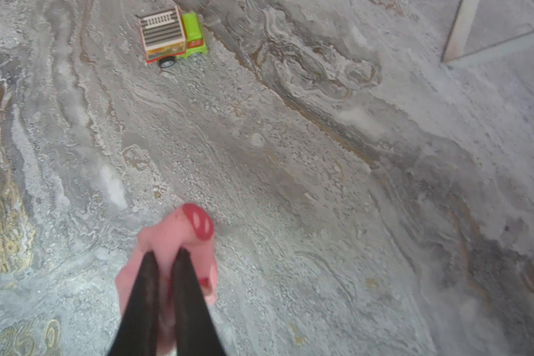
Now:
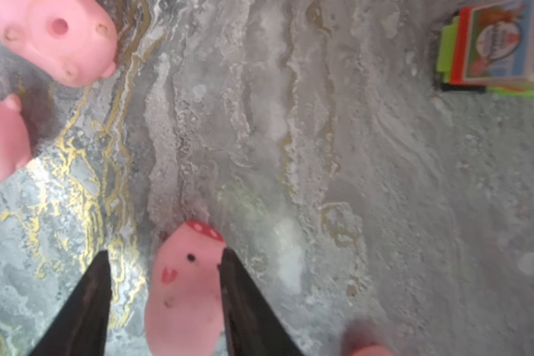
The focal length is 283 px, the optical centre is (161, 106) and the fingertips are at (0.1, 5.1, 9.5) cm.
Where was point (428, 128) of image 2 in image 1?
[165, 88]
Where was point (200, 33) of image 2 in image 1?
[30, 87]
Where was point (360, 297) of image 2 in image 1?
[164, 196]
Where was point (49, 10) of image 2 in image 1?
out of view
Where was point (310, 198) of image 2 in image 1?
[114, 149]
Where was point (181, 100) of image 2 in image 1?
[29, 123]
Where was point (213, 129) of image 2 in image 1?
[50, 132]
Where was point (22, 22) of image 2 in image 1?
out of view
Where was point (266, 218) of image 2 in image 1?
[92, 169]
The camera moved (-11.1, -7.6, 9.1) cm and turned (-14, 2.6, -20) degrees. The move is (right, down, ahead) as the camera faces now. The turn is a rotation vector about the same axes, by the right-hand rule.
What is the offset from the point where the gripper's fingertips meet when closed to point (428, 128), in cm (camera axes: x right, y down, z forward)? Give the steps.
In image 1: (165, 88)
Lens distortion: small
Without the rotation = (165, 88) rotated by (14, -2.6, 20) degrees = (171, 18)
Shift in x = 171 − 428 = -257 px
Pixels from centre = 171 − 161 = 10 px
Depth = (focal length × move right − pixels from centre × move ahead) ÷ shift = (283 × (-11.1) − 10 × 9.1) ÷ (-257) = (-3141.3 − 91) ÷ (-257) = -3232.3 ÷ (-257) = 12.6 cm
Right of the camera = (x − centre x) × depth ÷ focal length = (428 − 161) × 12.6 ÷ 283 = 11.9 cm
Down from the camera = (y − centre y) × depth ÷ focal length = (128 − 106) × 12.6 ÷ 283 = 1.0 cm
From the fingertips = (right, down, depth) − fingertips = (11.9, 1.0, 12.6) − (0.1, 5.1, 9.5) = (11.8, -4.1, 3.1) cm
Would the fingertips close on that exact spot? no
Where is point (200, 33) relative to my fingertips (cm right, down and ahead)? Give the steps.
In image 1: (30, 87)
Lens distortion: small
Without the rotation = (30, 87) rotated by (14, -2.6, 20) degrees = (33, -36)
Shift in x = 33 − 200 = -167 px
Pixels from centre = 33 − 161 = -128 px
Depth = (focal length × move right − pixels from centre × move ahead) ÷ shift = (283 × (-11.1) − (-128) × 9.1) ÷ (-167) = (-3141.3 − (-1164.8)) ÷ (-167) = -1976.5 ÷ (-167) = 11.8 cm
Right of the camera ≈ 1.7 cm
Down from the camera ≈ -2.9 cm
From the fingertips = (right, down, depth) − fingertips = (1.7, -2.9, 11.8) − (0.1, 5.1, 9.5) = (1.6, -8.0, 2.3) cm
Would the fingertips close on that exact spot? no
